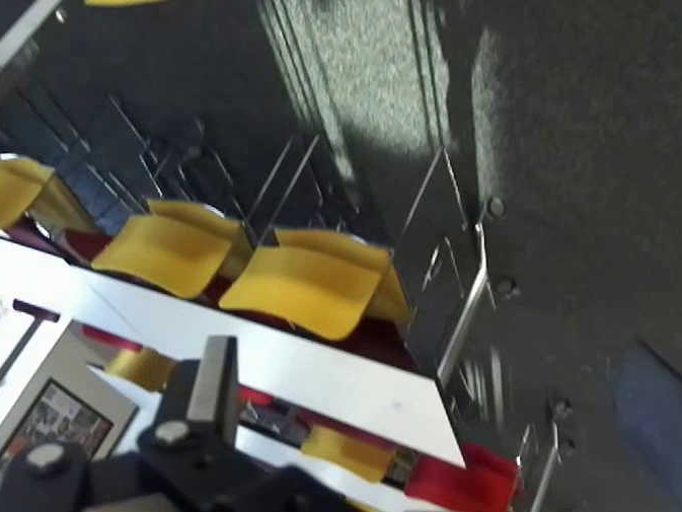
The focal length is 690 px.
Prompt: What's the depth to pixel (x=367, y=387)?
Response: 7.5 ft.

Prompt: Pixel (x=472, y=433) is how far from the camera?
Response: 14.9 ft.

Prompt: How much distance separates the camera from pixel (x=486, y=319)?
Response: 10.4 ft.

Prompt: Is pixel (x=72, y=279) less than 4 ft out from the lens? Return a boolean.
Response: False

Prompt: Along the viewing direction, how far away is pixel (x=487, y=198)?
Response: 7.9 ft.

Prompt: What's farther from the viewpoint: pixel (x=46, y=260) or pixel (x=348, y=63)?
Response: Pixel (x=46, y=260).

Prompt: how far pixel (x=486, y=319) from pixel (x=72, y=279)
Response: 5.9 ft.

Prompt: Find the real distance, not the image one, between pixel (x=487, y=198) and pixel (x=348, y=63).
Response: 2.2 ft.

